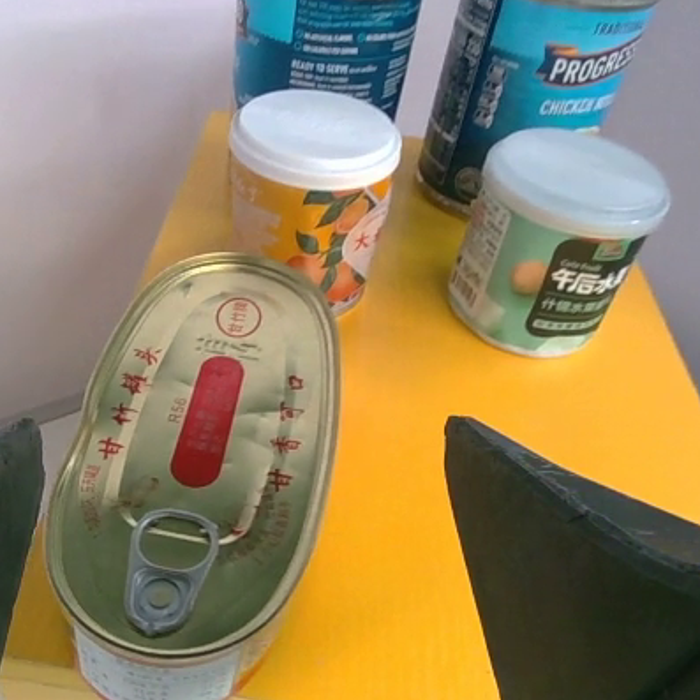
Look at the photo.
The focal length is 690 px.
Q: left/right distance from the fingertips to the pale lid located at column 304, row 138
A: Taken left-right from the claw, the pale lid located at column 304, row 138 is located 2.2 cm right.
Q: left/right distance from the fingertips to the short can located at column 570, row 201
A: Taken left-right from the claw, the short can located at column 570, row 201 is located 11.6 cm right.
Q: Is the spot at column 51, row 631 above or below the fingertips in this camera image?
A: In the camera image, the spot at column 51, row 631 is below the fingertips.
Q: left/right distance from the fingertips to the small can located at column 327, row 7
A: Taken left-right from the claw, the small can located at column 327, row 7 is located 3.4 cm right.
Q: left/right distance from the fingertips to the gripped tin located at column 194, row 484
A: Taken left-right from the claw, the gripped tin located at column 194, row 484 is located 1.3 cm left.
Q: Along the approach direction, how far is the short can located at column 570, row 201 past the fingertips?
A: Along the gripper's pointing direction, the short can located at column 570, row 201 lies ahead of the fingertips by 11.4 cm.
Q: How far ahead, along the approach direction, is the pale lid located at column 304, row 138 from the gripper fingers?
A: The along-axis distance from the fingertips to the pale lid located at column 304, row 138 works out to 14.3 cm.
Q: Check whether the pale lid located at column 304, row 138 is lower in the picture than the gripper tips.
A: No.
